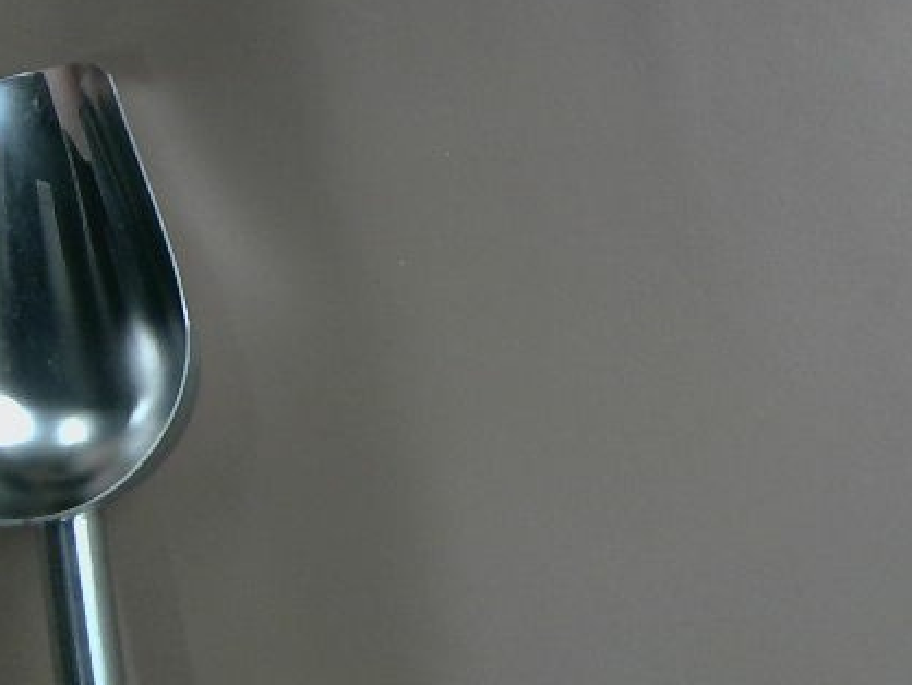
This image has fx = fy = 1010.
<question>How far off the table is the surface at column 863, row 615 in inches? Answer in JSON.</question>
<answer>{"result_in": 0.0}</answer>
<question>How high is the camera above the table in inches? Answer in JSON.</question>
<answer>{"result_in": 13.7}</answer>
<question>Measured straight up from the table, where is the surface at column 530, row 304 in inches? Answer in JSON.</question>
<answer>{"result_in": 0.0}</answer>
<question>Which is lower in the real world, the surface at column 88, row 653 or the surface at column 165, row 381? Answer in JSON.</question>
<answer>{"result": "surface at column 165, row 381"}</answer>
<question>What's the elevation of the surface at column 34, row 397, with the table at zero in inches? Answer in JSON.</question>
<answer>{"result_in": 1.0}</answer>
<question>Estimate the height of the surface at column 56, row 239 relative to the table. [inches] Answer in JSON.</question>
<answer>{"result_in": 0.6}</answer>
